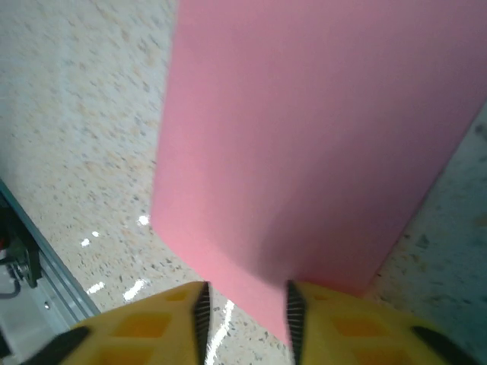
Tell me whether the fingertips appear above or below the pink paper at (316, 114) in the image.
below
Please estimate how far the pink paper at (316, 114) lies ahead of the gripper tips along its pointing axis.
16 mm
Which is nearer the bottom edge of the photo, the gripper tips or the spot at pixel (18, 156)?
the gripper tips
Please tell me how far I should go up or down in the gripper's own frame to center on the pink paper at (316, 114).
up by 53 mm
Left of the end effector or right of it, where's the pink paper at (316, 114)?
right
